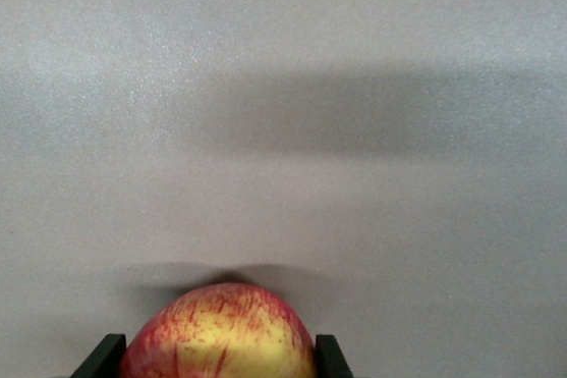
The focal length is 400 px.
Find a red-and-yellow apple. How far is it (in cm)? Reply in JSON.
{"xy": [217, 372], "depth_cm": 12.2}
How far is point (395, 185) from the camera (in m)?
0.158
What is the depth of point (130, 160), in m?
0.162
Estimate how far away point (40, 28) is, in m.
0.149
